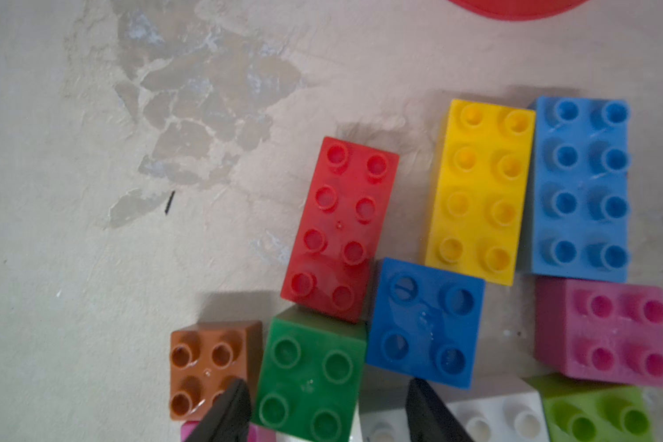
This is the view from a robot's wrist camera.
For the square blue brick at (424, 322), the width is 3.3 cm.
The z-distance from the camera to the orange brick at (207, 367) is 11.8 cm.
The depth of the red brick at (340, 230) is 11.8 cm.
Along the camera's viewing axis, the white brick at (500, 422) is 10.5 cm out.
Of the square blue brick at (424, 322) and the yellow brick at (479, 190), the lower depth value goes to the square blue brick.
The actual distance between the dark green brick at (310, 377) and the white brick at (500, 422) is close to 7.1 cm.
